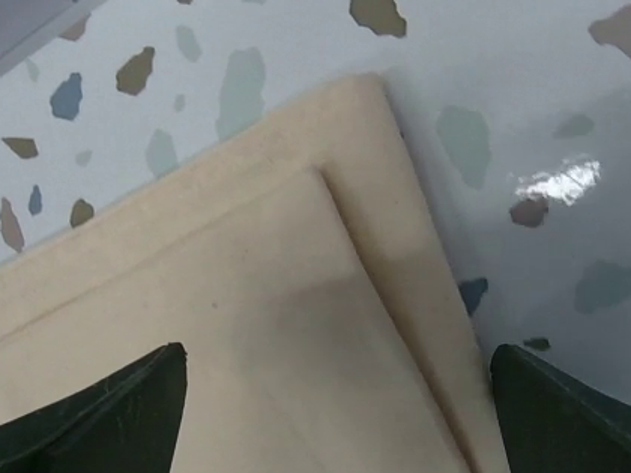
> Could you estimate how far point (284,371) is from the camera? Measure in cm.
18.3 centimeters.
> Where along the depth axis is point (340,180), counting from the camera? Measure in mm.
166 millimeters.
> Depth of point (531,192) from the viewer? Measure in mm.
143 millimeters.
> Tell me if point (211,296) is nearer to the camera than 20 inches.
Yes.
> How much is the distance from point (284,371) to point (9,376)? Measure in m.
0.133 meters.
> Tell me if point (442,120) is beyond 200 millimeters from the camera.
No.
